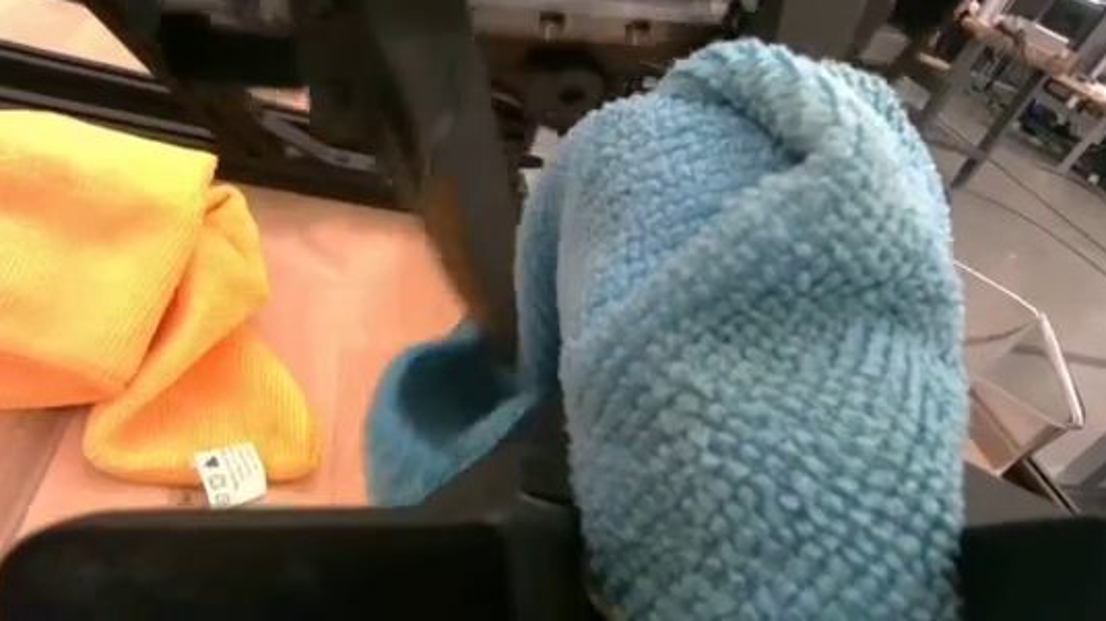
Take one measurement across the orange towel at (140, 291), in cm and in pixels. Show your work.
True size ≈ 13.4 cm
Edges: (140, 139), (140, 479)
Apparent size = 479 − 139 = 340 px
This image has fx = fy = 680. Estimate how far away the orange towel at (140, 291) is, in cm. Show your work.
Depth = focal length × true size ÷ apparent size = 680 × 13.4 ÷ 340 = 26.8 cm
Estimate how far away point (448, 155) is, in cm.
11.2
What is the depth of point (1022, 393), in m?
0.421
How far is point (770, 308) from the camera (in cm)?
5.9
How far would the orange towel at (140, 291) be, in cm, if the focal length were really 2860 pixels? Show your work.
Depth = focal length × true size ÷ apparent size = 2860 × 13.4 ÷ 340 = 112.7 cm
